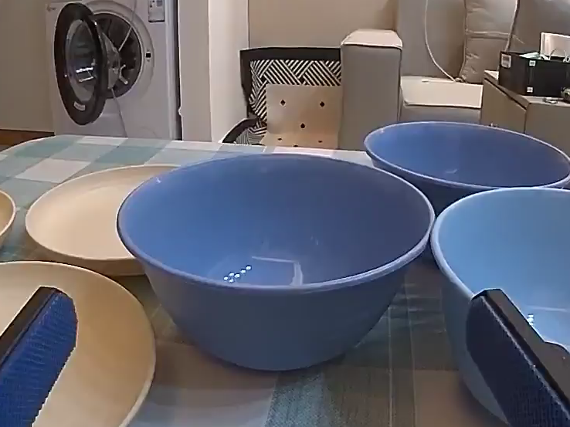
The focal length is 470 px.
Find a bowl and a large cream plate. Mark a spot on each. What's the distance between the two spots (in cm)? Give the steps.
Bowl: pixel (276, 259), depth ≈ 30.9 cm
Large cream plate: pixel (70, 221), depth ≈ 40.9 cm
Gap across the image ≈ 19.0 cm
Depth gap = 40.9 - 30.9 = 10.0 cm
Straight-line distance = sqrt(gap across the image^2 + depth gap^2) = sqrt(19.0^2 + 10.0^2) = 21.5 cm
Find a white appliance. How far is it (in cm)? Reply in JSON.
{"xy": [104, 1], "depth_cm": 172.1}
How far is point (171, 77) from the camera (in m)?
1.79
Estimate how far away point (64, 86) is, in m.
1.81
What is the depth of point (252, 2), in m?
2.18
